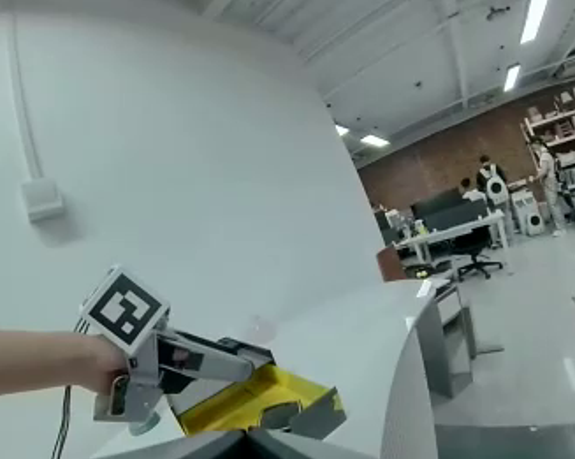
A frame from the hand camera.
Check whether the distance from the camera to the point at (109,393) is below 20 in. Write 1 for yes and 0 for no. 1
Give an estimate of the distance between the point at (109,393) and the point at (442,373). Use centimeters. 187 cm
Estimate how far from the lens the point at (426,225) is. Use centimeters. 363 cm
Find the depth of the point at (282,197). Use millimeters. 1243 mm
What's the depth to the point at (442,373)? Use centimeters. 144 cm
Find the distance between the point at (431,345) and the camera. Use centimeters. 146 cm
